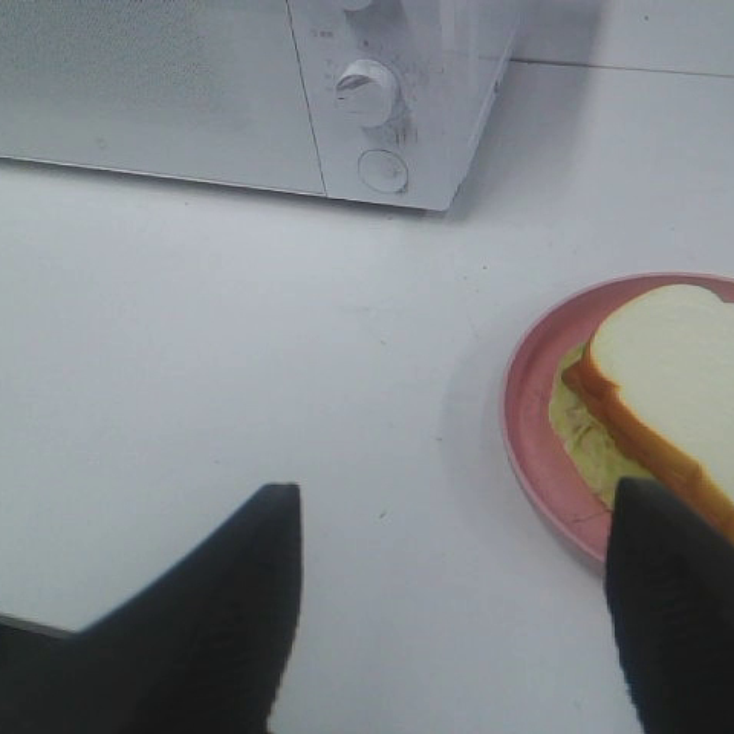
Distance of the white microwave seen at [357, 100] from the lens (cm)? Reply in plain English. It's roughly 46.7 centimeters from the lens.
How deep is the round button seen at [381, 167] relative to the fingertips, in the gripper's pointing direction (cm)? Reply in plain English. The round button seen at [381, 167]: 43.0 centimeters.
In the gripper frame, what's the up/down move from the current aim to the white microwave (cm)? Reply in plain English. Approximately 4.2 centimeters up.
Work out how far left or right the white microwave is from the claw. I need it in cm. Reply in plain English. Maybe 5.1 centimeters to the left.
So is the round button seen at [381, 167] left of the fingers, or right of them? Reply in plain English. I'm going with left.
